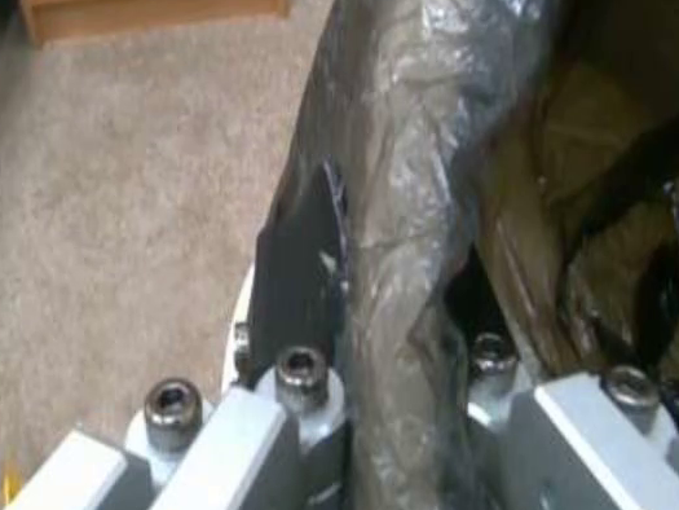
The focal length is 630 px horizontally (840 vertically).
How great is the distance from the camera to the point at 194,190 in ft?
2.417

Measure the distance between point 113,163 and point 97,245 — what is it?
0.103 m

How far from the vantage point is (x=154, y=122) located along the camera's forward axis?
799mm

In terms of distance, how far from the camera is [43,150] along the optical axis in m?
0.771

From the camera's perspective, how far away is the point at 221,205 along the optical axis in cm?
72.4

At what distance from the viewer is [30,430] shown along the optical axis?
0.574 meters

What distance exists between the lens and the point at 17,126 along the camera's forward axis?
2.608 ft

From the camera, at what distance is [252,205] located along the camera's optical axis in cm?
72.6

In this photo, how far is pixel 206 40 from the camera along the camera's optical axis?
89.1 centimetres

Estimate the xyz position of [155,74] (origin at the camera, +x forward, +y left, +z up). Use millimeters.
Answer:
(851, 253, 185)

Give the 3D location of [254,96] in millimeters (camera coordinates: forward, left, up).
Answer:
(827, 113, 155)

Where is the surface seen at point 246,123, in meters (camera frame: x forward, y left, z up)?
(0.799, 0.119, 0.124)

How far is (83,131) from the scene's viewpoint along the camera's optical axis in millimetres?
793
